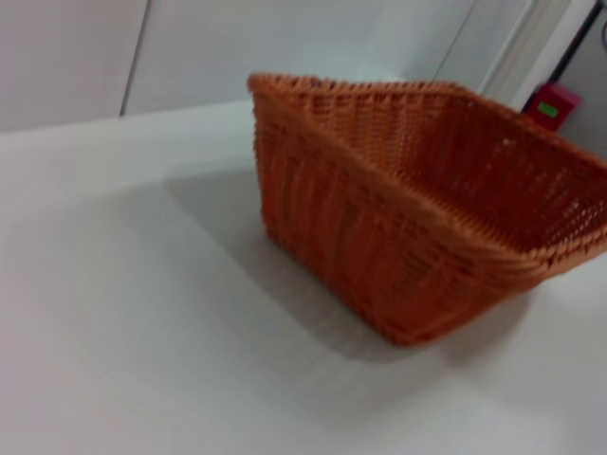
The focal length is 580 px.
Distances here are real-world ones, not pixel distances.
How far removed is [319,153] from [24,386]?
23.5 centimetres

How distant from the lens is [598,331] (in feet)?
1.950

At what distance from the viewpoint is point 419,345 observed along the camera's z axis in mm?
468

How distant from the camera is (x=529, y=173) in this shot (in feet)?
2.075

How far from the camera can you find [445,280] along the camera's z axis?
1.223 ft

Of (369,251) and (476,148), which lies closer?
(369,251)

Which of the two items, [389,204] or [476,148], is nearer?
[389,204]

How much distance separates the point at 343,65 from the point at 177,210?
425mm

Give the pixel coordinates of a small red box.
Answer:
[552, 103]

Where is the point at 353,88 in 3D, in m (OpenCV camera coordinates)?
(0.053, -0.135, 0.550)

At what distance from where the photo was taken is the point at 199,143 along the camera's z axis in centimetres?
61.6

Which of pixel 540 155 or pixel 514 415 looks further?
pixel 540 155

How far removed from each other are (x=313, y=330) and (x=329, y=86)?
0.223 metres

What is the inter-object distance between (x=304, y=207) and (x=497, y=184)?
1.003ft

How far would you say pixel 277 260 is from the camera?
19.50 inches

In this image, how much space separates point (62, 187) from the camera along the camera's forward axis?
472mm

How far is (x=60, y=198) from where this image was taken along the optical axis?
1.512 feet

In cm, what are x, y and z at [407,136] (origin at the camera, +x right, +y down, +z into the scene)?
(12.5, -10.6, 65.6)
